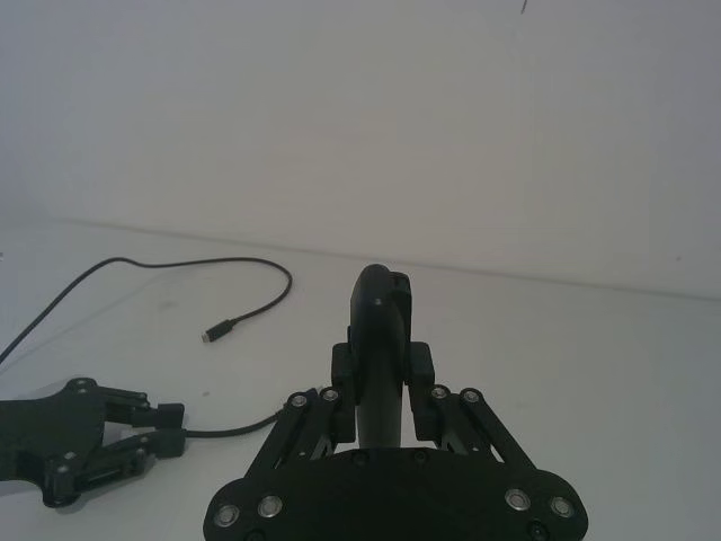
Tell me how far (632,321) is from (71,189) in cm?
90.5

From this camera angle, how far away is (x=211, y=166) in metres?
0.69

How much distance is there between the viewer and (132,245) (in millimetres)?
679

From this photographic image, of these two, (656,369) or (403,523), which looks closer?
(403,523)

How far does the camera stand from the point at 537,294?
1.920 ft

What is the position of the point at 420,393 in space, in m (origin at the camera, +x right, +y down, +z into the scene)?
(0.021, 0.044, 0.157)

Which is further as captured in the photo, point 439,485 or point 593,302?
point 593,302

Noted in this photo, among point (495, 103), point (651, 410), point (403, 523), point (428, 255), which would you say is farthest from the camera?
point (428, 255)

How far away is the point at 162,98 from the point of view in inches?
25.72

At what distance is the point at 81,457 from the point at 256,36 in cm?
52.3

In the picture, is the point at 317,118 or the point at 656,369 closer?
the point at 656,369

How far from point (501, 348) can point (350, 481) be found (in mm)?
410

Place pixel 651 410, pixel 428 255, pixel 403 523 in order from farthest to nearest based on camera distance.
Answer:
pixel 428 255 → pixel 651 410 → pixel 403 523

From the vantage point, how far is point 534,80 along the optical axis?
525mm

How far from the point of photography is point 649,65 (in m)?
0.49

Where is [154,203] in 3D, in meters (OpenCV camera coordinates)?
(-0.354, -0.114, 0.751)

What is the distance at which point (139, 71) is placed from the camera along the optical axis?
2.106 ft

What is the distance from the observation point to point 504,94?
541 mm

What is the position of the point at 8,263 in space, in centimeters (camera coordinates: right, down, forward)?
(-50.4, -1.0, 62.3)

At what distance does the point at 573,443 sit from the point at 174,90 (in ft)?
2.20

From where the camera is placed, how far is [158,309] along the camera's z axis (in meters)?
0.54

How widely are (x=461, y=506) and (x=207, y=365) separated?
399 mm

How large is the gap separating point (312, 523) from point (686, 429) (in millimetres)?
430
